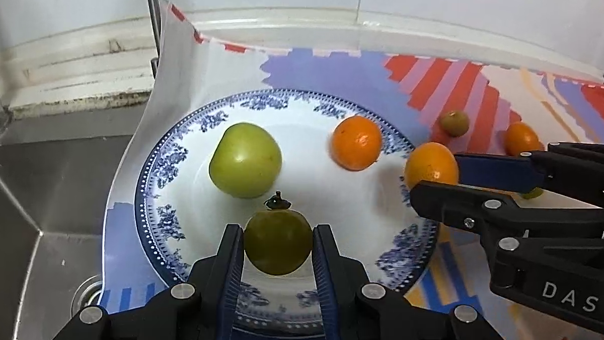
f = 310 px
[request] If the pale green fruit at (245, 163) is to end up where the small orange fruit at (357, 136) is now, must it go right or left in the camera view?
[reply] right
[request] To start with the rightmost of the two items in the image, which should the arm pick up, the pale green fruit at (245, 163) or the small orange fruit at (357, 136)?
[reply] the small orange fruit
